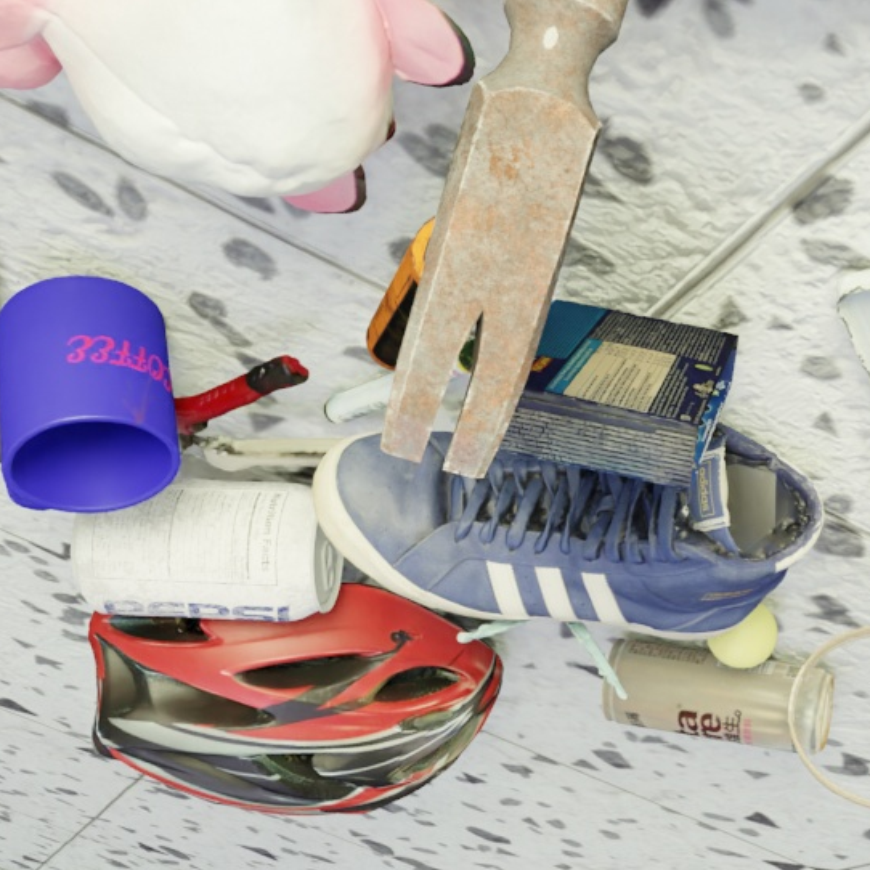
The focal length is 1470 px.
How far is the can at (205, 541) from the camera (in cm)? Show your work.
Edge pixels: (70, 552), (343, 560)
True span across the view ≈ 15.4 cm
Apparent span = sqrt((343 - 70)^2 + (560 - 552)^2) = 273 px
Distance from the camera = focal length * true span / apparent span = 1470 * 15.4 / 273 = 82.9 cm
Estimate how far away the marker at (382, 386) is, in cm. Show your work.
Edge pixels: (324, 415), (473, 354)
True span across the view ≈ 7.7 cm
Apparent span = sqrt((473 - 324)^2 + (415 - 354)^2) = 161 px
Distance from the camera = focal length * true span / apparent span = 1470 * 7.7 / 161 = 70.3 cm
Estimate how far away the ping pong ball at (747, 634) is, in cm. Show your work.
Edge pixels: (715, 659), (776, 618)
True span across the view ≈ 4.2 cm
Apparent span = sqrt((776 - 715)^2 + (659 - 618)^2) = 73 px
Distance from the camera = focal length * true span / apparent span = 1470 * 4.2 / 73 = 84.6 cm
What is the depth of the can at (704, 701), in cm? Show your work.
Edge pixels: (604, 687), (831, 719)
True span across the view ≈ 14.1 cm
Apparent span = sqrt((831 - 604)^2 + (719 - 687)^2) = 229 px
Distance from the camera = focal length * true span / apparent span = 1470 * 14.1 / 229 = 90.5 cm
